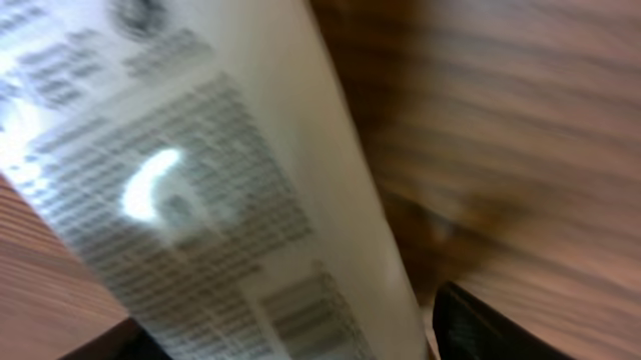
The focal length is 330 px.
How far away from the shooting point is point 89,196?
0.154 ft

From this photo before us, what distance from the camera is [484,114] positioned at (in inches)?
2.81

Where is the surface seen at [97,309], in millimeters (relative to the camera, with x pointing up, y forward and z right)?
(-55, 135, -93)

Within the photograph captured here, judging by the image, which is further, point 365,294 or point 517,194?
point 517,194

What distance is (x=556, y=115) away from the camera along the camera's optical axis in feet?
0.227

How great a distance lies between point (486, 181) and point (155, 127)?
2.89 inches

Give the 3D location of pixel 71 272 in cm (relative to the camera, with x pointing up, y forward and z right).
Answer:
(-3.6, 12.4, -9.5)

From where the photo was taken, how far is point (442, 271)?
0.320 ft

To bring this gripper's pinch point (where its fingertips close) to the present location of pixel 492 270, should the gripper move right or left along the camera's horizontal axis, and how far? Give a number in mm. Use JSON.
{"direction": "right", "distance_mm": 51}

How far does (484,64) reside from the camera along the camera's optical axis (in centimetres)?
6.6

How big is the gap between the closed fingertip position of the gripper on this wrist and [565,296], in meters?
0.074

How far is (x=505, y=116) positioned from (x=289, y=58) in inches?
2.00

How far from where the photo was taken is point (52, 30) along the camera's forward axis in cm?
4.1

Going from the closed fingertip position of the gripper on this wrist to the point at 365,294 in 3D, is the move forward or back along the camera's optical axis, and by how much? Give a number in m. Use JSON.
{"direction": "back", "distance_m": 0.035}

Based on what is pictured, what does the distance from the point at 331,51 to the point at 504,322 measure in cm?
6.7

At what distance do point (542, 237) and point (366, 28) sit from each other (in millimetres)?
71

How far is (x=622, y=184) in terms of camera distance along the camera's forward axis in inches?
2.97

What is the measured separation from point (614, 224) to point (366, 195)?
69 mm

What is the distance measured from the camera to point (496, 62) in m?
0.066

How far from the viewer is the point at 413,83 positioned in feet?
0.229

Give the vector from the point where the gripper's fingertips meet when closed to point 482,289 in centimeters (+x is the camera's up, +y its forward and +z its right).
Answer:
(0.1, 0.4, 5.1)

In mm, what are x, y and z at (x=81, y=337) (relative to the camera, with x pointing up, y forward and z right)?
(-74, 151, -110)

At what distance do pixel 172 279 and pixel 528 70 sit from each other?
7.8 cm

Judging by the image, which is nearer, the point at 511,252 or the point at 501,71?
the point at 501,71

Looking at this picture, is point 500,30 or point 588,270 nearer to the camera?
point 500,30
